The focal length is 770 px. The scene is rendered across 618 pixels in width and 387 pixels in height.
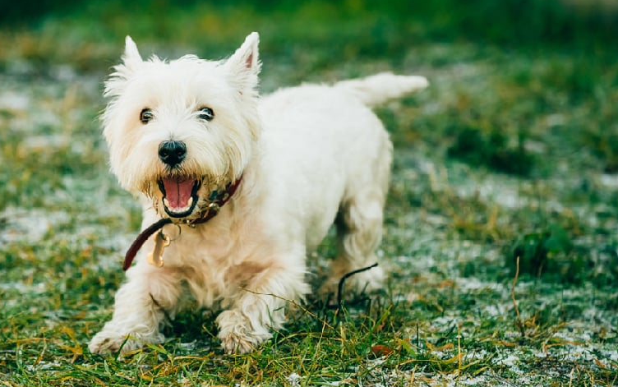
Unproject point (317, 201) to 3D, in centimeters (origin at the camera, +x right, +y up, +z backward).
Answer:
(5, -4, -402)

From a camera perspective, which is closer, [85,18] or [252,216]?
[252,216]

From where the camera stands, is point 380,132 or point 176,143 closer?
point 176,143

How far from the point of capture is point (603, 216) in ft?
18.0

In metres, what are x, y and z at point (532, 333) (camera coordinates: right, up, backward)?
(1.03, -0.65, -3.56)

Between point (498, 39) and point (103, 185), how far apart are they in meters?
6.74

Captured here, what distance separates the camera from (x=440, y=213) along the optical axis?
5618mm

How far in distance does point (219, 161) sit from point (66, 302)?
134 centimetres

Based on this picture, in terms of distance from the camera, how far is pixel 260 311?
3.52 m

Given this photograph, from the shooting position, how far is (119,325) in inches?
140

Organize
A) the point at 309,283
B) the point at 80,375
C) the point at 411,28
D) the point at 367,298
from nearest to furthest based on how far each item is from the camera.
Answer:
1. the point at 80,375
2. the point at 367,298
3. the point at 309,283
4. the point at 411,28

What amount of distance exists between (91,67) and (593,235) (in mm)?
7093

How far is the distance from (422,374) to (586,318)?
115cm

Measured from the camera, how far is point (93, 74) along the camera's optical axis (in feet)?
32.4

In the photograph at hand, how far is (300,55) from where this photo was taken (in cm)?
1026

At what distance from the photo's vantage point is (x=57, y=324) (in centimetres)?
383

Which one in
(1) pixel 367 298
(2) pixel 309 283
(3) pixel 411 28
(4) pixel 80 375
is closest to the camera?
(4) pixel 80 375

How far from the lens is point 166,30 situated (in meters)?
11.7

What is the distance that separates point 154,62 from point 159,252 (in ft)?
2.91

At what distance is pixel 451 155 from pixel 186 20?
7.14m

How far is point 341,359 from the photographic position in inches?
127

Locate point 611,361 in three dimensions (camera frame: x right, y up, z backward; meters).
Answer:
(1.29, -0.72, -3.28)

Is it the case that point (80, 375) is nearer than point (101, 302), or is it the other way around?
point (80, 375)
